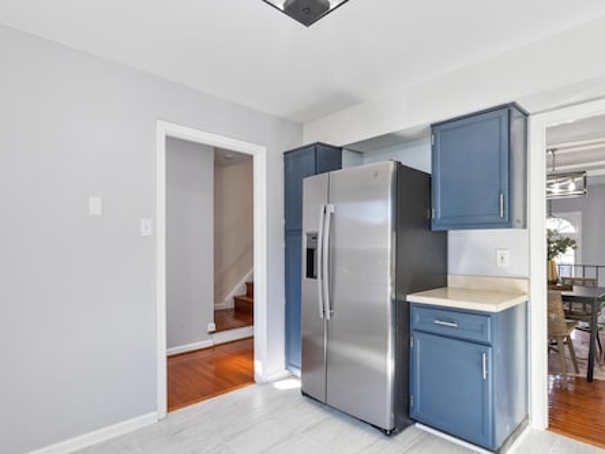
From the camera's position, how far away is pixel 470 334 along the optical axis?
6.86ft

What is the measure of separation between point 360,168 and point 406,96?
823 mm

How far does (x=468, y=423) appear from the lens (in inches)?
82.1

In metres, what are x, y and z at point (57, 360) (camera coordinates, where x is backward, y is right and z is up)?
(-2.17, -1.45, -0.80)

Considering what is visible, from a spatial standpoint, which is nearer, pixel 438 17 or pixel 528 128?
pixel 438 17

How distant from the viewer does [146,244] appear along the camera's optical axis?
8.45 ft

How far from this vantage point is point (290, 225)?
3.36m

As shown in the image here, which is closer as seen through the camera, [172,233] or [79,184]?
[79,184]

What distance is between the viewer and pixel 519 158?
91.3 inches

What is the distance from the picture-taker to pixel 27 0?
195 centimetres

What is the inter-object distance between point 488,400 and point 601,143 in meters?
3.66

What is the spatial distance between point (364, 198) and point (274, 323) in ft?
5.13

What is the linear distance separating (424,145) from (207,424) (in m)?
2.73

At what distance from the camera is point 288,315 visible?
11.2 feet

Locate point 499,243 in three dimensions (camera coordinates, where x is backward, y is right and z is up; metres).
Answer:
(-2.51, 1.38, -0.12)

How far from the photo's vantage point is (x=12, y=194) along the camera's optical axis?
2.10 meters

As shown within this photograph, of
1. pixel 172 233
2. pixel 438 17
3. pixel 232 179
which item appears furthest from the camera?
pixel 232 179

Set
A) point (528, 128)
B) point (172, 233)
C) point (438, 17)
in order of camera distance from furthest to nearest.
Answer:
point (172, 233), point (528, 128), point (438, 17)

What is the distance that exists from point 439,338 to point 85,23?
9.10 feet

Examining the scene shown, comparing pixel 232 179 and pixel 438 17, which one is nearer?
pixel 438 17

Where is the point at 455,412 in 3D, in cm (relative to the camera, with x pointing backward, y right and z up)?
(-215, 94, -114)

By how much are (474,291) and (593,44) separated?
1.58 meters

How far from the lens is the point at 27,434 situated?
2.05 m
